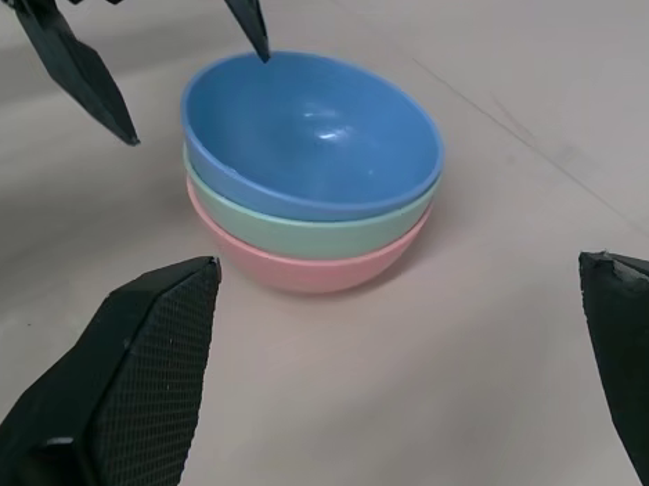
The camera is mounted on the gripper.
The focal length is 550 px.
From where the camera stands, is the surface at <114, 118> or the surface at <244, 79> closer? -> The surface at <114, 118>.
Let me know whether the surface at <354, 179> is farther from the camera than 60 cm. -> No.
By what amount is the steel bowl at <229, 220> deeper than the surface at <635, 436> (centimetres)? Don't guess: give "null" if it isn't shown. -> null
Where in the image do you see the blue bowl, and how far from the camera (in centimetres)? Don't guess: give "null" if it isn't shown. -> <313, 136>, 34.0 cm
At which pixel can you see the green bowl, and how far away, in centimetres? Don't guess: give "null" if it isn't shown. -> <309, 229>, 24.7 cm
